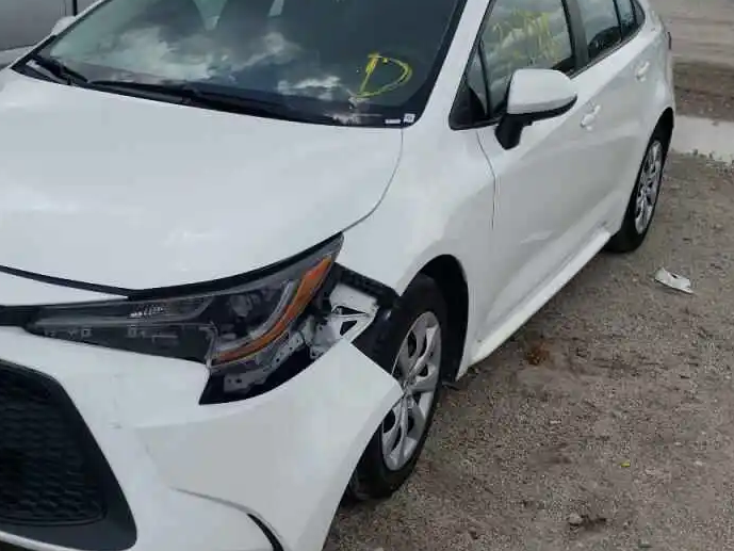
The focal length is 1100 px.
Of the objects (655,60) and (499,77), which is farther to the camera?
(655,60)

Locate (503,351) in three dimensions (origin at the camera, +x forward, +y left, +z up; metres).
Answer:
(4.71, -0.57, -0.32)

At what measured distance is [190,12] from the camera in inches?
158

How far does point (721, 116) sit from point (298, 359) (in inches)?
305

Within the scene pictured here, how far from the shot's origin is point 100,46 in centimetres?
395

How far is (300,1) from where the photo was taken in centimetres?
392

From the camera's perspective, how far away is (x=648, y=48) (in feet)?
18.1

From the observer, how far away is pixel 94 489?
2.55 meters

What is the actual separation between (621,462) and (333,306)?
155 cm

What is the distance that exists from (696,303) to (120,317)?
355 cm

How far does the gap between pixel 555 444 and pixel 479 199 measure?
102 centimetres

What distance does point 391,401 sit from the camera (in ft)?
9.75

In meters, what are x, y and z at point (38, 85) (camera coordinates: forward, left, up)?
(3.67, 1.12, 0.65)

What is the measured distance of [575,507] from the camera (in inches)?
142

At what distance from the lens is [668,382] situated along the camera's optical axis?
15.0ft

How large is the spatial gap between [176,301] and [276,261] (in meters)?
0.28

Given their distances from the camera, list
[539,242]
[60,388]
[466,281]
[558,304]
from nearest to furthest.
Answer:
1. [60,388]
2. [466,281]
3. [539,242]
4. [558,304]

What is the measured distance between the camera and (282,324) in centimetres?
268

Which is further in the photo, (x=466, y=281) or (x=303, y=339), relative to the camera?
(x=466, y=281)

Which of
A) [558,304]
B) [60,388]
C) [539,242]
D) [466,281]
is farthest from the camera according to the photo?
[558,304]

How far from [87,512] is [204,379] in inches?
16.9

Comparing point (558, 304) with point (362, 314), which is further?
point (558, 304)

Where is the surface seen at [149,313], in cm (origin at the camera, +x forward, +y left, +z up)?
(257, 52, -9)
